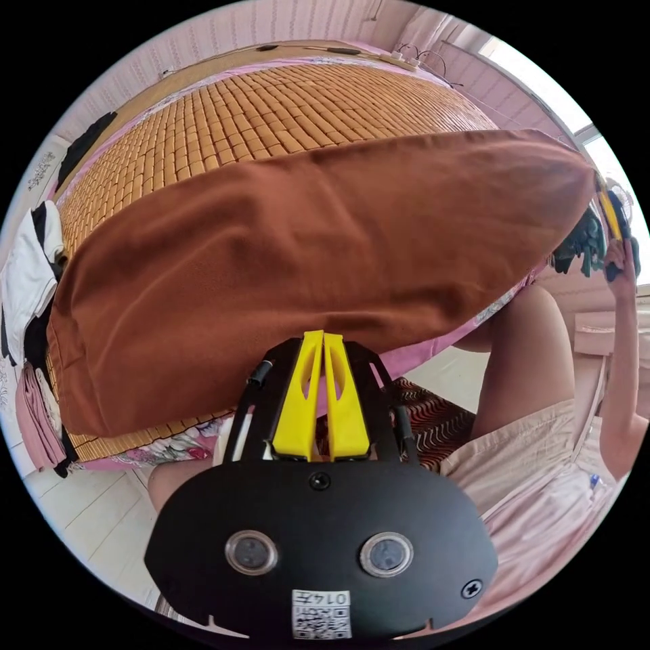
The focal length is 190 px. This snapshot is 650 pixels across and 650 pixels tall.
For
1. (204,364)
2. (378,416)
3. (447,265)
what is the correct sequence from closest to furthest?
1. (378,416)
2. (204,364)
3. (447,265)

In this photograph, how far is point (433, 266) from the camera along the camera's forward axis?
188mm

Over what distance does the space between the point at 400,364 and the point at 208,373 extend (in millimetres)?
195

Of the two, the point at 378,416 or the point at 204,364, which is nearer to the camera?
the point at 378,416

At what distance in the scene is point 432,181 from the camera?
0.189 meters

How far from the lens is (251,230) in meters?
0.149

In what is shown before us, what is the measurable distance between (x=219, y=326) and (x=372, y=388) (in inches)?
5.14

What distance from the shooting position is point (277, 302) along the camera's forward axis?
15.9 centimetres

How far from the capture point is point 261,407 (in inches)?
2.83

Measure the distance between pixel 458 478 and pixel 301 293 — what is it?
0.288 metres

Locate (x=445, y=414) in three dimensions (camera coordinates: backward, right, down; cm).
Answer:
(-30.7, 23.1, 16.0)

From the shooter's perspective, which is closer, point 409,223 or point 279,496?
point 279,496

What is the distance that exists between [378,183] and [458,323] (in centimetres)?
19.0

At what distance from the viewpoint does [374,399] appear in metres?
0.077

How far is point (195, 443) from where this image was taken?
6.70 inches

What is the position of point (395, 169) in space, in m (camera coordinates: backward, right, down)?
(-0.183, 0.089, -0.208)

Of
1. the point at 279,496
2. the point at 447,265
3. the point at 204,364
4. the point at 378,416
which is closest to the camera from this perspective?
the point at 279,496

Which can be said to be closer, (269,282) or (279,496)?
(279,496)

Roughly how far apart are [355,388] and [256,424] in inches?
1.77

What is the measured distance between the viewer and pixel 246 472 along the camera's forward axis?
0.046 meters

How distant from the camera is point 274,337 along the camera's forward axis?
154 mm

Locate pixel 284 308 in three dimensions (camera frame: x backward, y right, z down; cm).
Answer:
(-16.0, -3.7, -2.0)

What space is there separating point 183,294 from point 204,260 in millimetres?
35
